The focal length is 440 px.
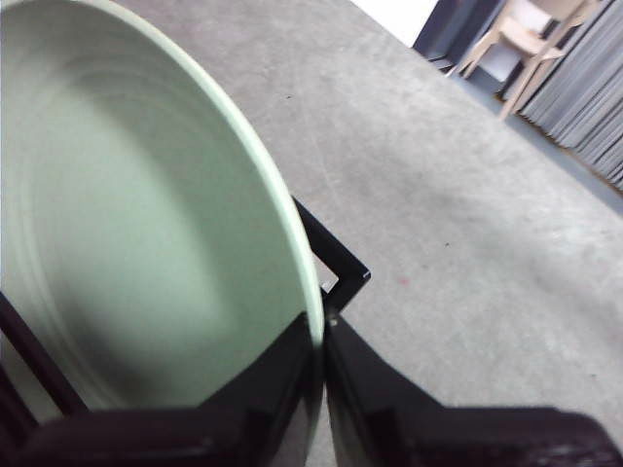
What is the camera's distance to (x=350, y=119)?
53.8 cm

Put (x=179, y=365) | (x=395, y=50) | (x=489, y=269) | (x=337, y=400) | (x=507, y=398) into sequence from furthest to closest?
(x=395, y=50)
(x=489, y=269)
(x=507, y=398)
(x=179, y=365)
(x=337, y=400)

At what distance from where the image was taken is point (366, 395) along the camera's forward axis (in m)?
0.083

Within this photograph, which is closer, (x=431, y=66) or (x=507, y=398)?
(x=507, y=398)

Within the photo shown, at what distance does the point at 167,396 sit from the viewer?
173 mm

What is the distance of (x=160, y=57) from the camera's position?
126 mm

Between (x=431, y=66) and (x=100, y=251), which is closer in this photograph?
(x=100, y=251)

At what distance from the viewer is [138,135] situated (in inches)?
5.88

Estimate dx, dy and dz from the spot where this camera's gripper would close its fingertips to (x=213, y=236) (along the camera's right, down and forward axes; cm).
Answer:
(-3.5, -2.6, 1.6)

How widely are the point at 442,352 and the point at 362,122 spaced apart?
0.997 feet

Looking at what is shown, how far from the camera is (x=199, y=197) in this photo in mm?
146

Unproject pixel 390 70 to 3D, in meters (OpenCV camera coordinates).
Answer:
(0.110, -0.252, 0.681)

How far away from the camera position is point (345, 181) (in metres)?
0.452

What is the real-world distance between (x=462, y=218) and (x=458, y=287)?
0.109m

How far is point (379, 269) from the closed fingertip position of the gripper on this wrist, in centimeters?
26.3

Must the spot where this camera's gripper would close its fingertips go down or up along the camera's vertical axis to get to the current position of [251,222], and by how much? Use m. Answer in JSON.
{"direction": "up", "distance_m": 0.031}

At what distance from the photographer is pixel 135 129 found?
0.149m

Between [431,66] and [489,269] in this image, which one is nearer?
[489,269]

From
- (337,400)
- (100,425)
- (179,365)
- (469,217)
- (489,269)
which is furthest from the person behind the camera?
(469,217)

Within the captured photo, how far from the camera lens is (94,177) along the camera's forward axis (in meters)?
0.162

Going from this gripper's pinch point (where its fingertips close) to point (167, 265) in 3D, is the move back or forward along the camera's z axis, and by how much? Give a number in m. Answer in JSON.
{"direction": "forward", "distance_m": 0.028}

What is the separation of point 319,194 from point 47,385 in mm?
287

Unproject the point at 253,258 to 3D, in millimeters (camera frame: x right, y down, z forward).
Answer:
(-21, 8, 141)

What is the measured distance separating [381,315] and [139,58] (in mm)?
274

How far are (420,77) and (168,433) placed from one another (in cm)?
73.3

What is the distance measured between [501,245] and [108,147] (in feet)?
1.439

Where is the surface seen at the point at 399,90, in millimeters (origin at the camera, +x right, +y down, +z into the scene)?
(117, -209, 645)
